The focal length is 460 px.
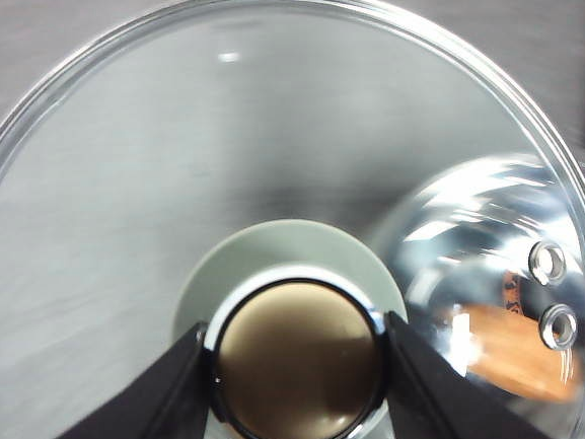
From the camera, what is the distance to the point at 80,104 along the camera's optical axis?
0.469 meters

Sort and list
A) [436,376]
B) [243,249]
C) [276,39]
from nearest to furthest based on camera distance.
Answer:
[436,376] < [243,249] < [276,39]

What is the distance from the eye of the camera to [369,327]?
0.337ft

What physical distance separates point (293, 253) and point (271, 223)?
14 millimetres

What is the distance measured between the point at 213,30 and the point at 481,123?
11.53 inches

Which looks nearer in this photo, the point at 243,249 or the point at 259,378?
the point at 259,378

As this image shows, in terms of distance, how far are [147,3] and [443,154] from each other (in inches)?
13.70

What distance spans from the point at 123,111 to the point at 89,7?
0.125 m

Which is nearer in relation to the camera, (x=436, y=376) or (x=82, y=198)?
(x=436, y=376)

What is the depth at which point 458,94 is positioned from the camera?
18.50 inches

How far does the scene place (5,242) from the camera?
1.436ft

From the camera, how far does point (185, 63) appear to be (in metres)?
0.480

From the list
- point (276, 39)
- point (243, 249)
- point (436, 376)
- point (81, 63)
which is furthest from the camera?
point (276, 39)

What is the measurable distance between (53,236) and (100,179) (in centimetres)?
6.8

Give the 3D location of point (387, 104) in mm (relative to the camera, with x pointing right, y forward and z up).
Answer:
(98, 470, 118)

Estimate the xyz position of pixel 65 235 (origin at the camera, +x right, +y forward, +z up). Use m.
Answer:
(-0.213, 0.440, -0.015)

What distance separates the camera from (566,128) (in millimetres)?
465

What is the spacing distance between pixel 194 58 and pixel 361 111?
0.182m

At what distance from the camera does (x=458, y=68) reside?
0.581ft

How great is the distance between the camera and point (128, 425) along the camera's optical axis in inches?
2.82

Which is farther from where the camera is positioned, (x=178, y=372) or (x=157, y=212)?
(x=157, y=212)

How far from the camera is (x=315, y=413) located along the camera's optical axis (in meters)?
0.099

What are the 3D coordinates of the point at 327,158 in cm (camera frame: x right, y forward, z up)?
(3.5, 45.8, 6.1)
